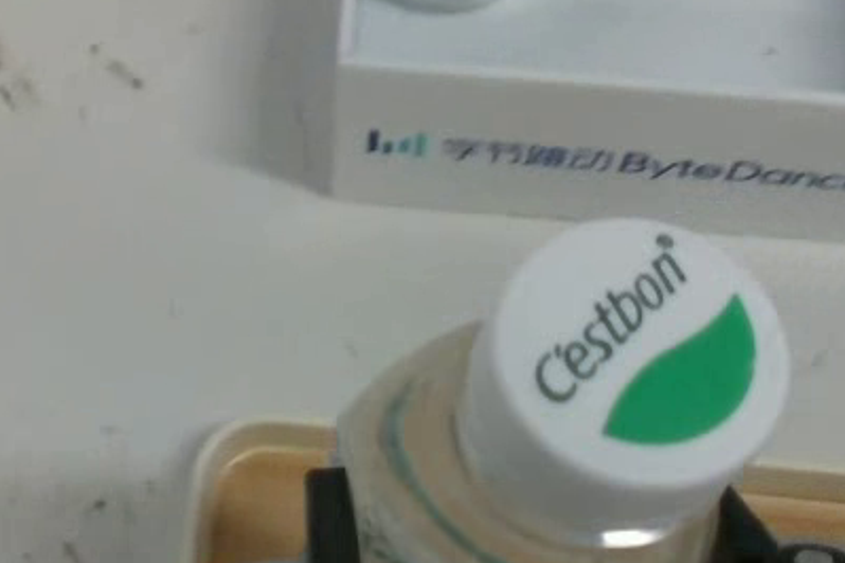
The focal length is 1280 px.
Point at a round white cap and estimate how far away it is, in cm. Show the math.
Location: (625, 388)
Opposite edges: (525, 528), (713, 246)
Span in pixels = sqrt((713 - 525)^2 + (528 - 246)^2) = 339 px
Real span ≈ 3.9 cm
Depth = focal length * real span / span in pixels = 1280 * 3.9 / 339 = 14.7 cm
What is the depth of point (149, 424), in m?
0.392
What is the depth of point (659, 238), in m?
0.149
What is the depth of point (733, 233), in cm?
41.3
